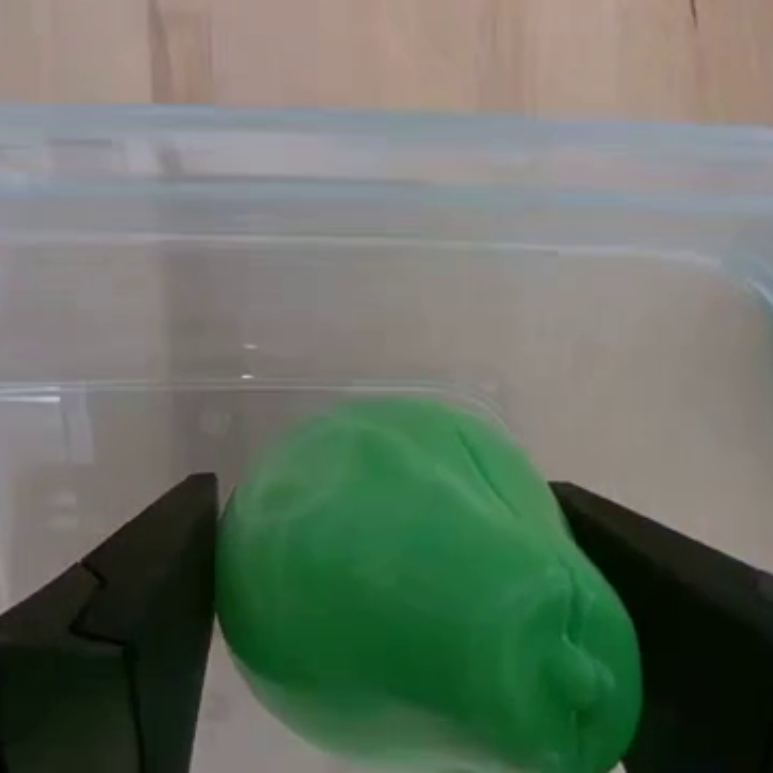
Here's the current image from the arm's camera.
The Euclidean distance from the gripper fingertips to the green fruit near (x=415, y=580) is 3.0 cm.
